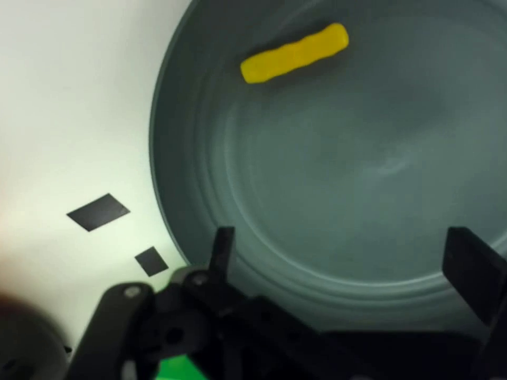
Q: I need the width of the yellow stick. (in inches) Number only.
A: 0.5
Q: What's the real length of the yellow stick, longest dimension (inches)? Number only.
A: 2.1
Q: Camera-to-yellow stick range (inches)? Number only.
A: 7.4
Q: Estimate, in the real 3D scene, the distance from the yellow stick at (295, 53) to the grey pan at (398, 131). (in inches) Number only.
A: 2.9
